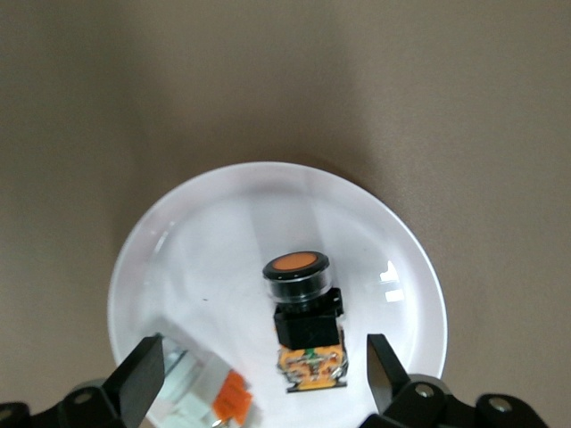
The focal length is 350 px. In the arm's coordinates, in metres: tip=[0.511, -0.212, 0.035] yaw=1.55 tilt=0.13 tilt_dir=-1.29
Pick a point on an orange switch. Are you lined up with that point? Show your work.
Orange switch: at (303, 316)
Where the gripper would land: (270, 326)
Gap right in the picture ≈ 0.018 m
Gap up in the picture ≈ 0.008 m
Picture right, in the arm's axes = (cos(yaw), sin(yaw)) = (cos(1.55), sin(1.55)) = (0.021, 1.000)
Picture up, in the arm's axes = (-sin(yaw), cos(yaw)) = (-1.000, 0.021)
Move = gap right · picture right + gap up · picture up = 0.018 · (0.021, 1.000) + 0.008 · (-1.000, 0.021) = (-0.008, 0.018) m
Goal = tip + move = (0.511, -0.212) + (-0.008, 0.018) = (0.503, -0.194) m
Distance to move = √((-0.008)² + 0.018²) = 0.01970 m
Lined up (within 0.02 m)? 0.01970 < 0.02, so yes
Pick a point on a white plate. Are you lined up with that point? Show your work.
White plate: at (223, 232)
Where the gripper would land: (270, 326)
Gap right in the picture ≈ -0.029 m
Gap up in the picture ≈ 0.045 m
Picture right, in the arm's axes = (cos(yaw), sin(yaw)) = (cos(1.55), sin(1.55)) = (0.021, 1.000)
Picture up, in the arm's axes = (-sin(yaw), cos(yaw)) = (-1.000, 0.021)
Move = gap right · picture right + gap up · picture up = -0.029 · (0.021, 1.000) + 0.045 · (-1.000, 0.021) = (-0.046, -0.028) m
Goal = tip + move = (0.511, -0.212) + (-0.046, -0.028) = (0.465, -0.240) m
Distance to move = √((-0.046)² + (-0.028)²) = 0.054 m
Lined up (within 0.02 m)? 0.054 ≥ 0.02, so no
